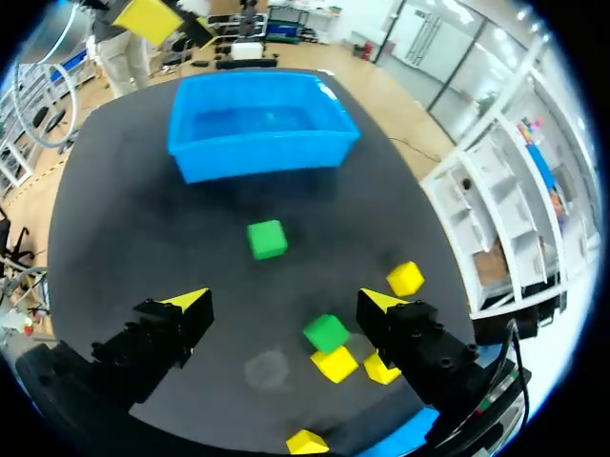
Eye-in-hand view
### Checking: how far is the spot at pixel [234, 161] from my camera right now? No need to be exact.
Maybe 0.22 m.

### Given the green cube located at [266, 238] and the spot at pixel [251, 54], return the one closer to the camera.
I'd say the green cube located at [266, 238].

### What is the distance between the green cube located at [266, 238] and the spot at pixel [251, 54], measured point to point? No need to be exact.
~2.56 m

### i need the depth for the spot at pixel [345, 213]
No need to be exact.
Roughly 0.25 m.

### How far away does the spot at pixel [452, 230] sit from the point where this was shot? No need to be exact.
It's about 1.10 m away.

### Please verify whether the lens is less than 3.7 m from the spot at pixel [403, 141]. Reply YES or NO.
YES

### Let me know the depth of the spot at pixel [381, 262]. No need to be exact.
Approximately 0.23 m.

